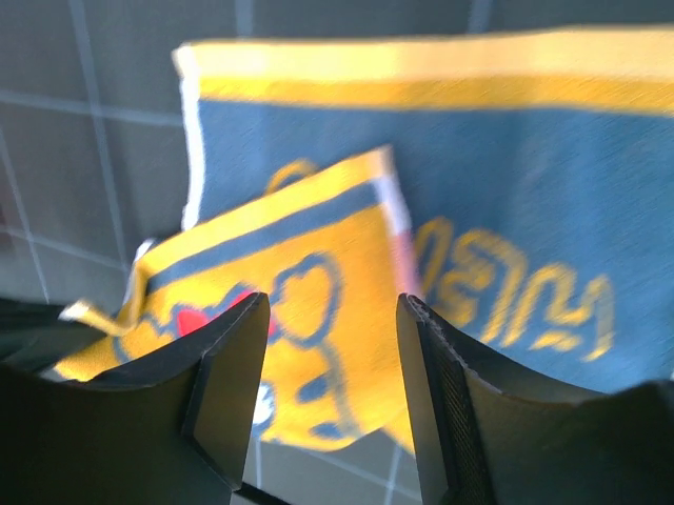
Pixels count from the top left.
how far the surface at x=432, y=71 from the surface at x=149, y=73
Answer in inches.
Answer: 6.0
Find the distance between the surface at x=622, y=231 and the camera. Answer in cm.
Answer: 15.9
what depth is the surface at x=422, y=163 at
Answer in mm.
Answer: 181
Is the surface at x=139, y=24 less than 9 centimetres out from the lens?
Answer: No
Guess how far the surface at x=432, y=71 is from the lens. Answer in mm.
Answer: 164
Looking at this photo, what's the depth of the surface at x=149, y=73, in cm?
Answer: 22.0
